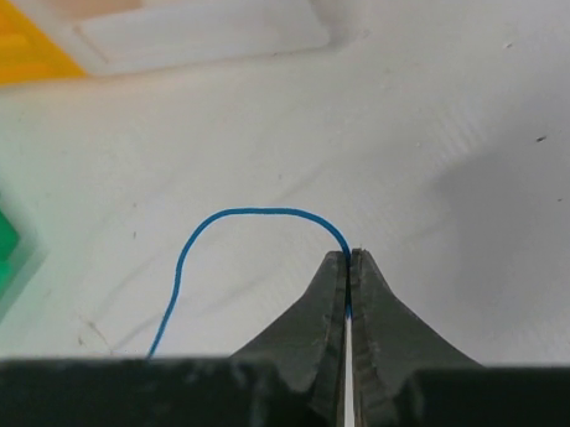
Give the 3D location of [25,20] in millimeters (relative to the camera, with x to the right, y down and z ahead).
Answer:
(-107, -80, 230)

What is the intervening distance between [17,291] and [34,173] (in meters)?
0.081

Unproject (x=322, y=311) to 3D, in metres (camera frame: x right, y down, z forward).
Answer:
(0.007, 0.018, 0.098)

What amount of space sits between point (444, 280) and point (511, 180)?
5.2 centimetres

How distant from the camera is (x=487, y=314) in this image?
21.9 centimetres

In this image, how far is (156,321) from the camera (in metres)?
0.310

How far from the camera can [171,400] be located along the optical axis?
0.032 metres

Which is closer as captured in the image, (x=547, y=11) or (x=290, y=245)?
(x=547, y=11)

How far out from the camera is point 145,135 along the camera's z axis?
0.946 ft

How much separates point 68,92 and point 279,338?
0.266m

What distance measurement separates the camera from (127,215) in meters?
0.305

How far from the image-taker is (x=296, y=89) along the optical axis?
24.0cm

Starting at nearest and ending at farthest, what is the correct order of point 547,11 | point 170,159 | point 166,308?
1. point 547,11
2. point 170,159
3. point 166,308

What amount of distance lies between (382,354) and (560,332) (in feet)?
0.539

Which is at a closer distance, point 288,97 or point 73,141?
point 288,97

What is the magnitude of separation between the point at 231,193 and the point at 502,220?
0.428 ft

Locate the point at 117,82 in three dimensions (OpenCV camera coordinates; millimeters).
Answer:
(-88, -70, 290)

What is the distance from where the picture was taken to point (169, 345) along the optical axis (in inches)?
12.17

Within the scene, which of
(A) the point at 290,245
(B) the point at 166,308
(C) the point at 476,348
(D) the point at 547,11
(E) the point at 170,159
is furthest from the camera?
(B) the point at 166,308

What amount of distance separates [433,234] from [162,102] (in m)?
0.152

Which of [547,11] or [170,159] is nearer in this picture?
[547,11]

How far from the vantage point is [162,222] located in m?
0.294

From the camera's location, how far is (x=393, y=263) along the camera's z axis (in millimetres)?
234
